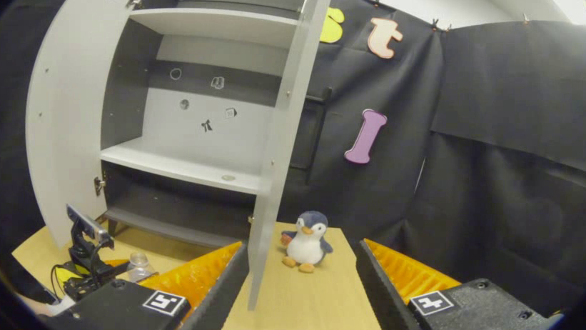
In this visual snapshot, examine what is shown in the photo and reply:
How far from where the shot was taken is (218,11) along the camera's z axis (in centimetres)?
38.3

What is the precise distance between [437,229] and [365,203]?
443 millimetres

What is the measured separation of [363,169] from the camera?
1141 millimetres

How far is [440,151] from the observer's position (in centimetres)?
102.1

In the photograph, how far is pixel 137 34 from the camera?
0.436 metres

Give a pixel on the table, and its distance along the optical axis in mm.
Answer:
[305, 323], 521 mm

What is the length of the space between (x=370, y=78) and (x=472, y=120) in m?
0.571

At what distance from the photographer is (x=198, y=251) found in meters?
0.708

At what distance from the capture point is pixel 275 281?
0.695 metres

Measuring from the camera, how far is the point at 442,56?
942 millimetres

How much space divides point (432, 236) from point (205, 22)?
1400 millimetres

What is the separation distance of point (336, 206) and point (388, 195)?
30.2 centimetres

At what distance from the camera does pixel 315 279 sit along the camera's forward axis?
73.5cm

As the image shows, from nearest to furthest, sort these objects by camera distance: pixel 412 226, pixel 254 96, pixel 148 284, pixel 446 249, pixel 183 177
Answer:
pixel 148 284
pixel 183 177
pixel 254 96
pixel 446 249
pixel 412 226

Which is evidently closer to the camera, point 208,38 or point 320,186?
point 208,38

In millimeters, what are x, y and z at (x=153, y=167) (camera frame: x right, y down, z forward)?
(-369, 11, 521)

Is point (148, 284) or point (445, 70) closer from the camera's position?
point (148, 284)

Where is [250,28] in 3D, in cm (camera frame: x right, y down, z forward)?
(-11.1, -39.5, 48.3)

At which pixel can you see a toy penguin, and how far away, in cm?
(306, 242), 76.3 cm
